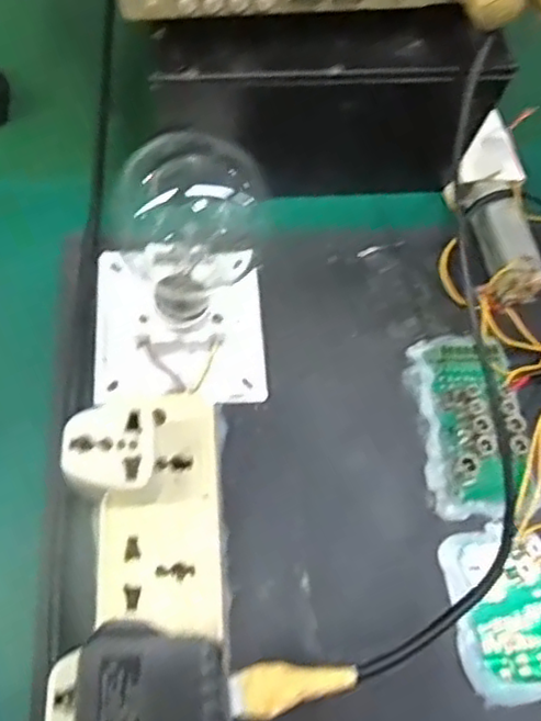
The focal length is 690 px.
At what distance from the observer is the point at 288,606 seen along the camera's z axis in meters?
0.33

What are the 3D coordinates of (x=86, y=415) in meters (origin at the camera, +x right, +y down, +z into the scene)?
(-0.079, 0.023, 0.295)

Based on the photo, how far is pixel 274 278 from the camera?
39.2 centimetres

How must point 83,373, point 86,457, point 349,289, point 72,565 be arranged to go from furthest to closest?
1. point 349,289
2. point 83,373
3. point 72,565
4. point 86,457

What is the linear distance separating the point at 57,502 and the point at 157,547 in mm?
56

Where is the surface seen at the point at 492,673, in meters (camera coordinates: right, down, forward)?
(0.093, 0.132, 0.334)

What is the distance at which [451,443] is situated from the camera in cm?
36.5

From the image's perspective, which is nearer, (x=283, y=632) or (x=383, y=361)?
(x=283, y=632)

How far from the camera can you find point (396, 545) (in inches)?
13.83

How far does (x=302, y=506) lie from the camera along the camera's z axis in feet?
1.15

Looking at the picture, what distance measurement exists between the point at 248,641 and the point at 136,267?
0.622ft

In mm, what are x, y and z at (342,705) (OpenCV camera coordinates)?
(29, 147, 328)

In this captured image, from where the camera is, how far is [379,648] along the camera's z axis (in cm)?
33.4

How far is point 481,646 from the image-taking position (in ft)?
1.10

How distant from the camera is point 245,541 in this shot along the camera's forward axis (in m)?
0.34

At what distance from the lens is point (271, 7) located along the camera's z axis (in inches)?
11.96

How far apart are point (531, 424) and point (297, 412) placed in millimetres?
115

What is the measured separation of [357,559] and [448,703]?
6.7cm

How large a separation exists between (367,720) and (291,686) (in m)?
0.09

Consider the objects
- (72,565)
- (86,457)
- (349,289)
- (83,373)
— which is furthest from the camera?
(349,289)

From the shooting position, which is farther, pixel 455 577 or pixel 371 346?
pixel 371 346

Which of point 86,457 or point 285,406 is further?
point 285,406

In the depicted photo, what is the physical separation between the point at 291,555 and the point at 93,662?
4.89 inches
